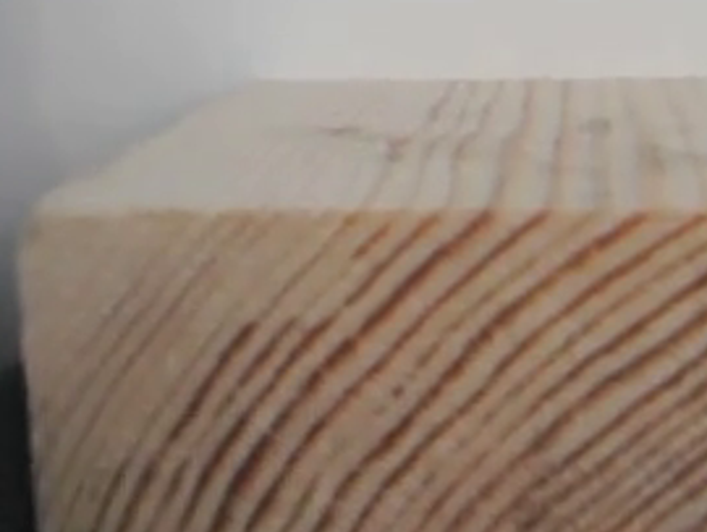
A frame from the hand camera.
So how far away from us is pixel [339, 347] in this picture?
0.110 m
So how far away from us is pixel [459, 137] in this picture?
0.138 m
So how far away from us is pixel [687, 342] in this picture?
0.103 m
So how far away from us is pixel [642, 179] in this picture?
0.112 m
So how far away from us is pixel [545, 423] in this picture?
0.108 m
